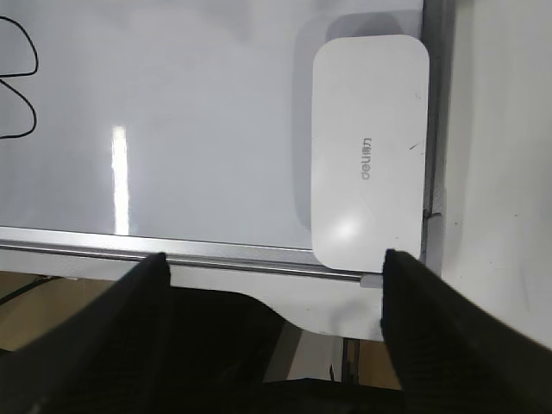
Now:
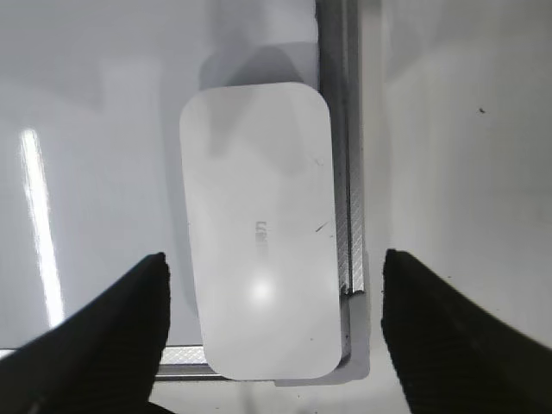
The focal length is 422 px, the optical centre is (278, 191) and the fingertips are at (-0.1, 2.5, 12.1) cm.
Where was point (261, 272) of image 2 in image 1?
[363, 181]
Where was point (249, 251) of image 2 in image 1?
[355, 162]
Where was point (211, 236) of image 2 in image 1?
[328, 149]
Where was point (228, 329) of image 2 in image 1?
[334, 226]
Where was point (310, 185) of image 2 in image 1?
[409, 112]
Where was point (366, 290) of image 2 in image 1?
[443, 215]
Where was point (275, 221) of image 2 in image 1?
[378, 139]
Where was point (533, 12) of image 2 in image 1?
out of view
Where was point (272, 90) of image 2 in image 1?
[386, 40]
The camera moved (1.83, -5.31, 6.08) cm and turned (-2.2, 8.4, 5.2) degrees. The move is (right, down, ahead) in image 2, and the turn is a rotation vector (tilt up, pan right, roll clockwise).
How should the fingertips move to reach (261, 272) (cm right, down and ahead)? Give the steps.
Same point in image 1: (363, 181)
Lens distortion: small
Without the rotation = (363, 181) rotated by (2.2, -8.4, -5.2) degrees = (298, 160)
Shift in y = 160 - 272 = -112 px
Pixels from centre = 160 - 191 = -31 px
Depth = (focal length * move down - pixels from centre * move ahead) / shift = (422 * (-5.31) - (-31) * 6.08) / (-112) = (-2240.82 - (-188.48)) / (-112) = -2052.34 / (-112) = 18.3 cm
Right of the camera = (x - centre x) * depth / focal length = (261 - 278) * 18.3 / 422 = -0.7 cm
Down from the camera = (y - centre y) * depth / focal length = (272 - 191) * 18.3 / 422 = 3.5 cm
From the fingertips = (right, down, depth) - fingertips = (-0.7, 3.5, 18.3) - (-0.1, 2.5, 12.1) = (-0.6, 1.0, 6.2) cm
Would closing now pinch that exact spot? no
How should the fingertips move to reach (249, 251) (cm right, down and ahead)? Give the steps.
Same point in image 1: (355, 162)
Lens distortion: small
Without the rotation = (355, 162) rotated by (2.2, -8.4, -5.2) degrees = (289, 142)
Shift in y = 142 - 251 = -109 px
Pixels from centre = 142 - 191 = -49 px
Depth = (focal length * move down - pixels from centre * move ahead) / shift = (422 * (-5.31) - (-49) * 6.08) / (-109) = (-2240.82 - (-297.92)) / (-109) = -1942.9 / (-109) = 17.8 cm
Right of the camera = (x - centre x) * depth / focal length = (249 - 278) * 17.8 / 422 = -1.2 cm
Down from the camera = (y - centre y) * depth / focal length = (251 - 191) * 17.8 / 422 = 2.5 cm
From the fingertips = (right, down, depth) - fingertips = (-1.2, 2.5, 17.8) - (-0.1, 2.5, 12.1) = (-1.1, 0.0, 5.7) cm
Would closing now pinch that exact spot? no
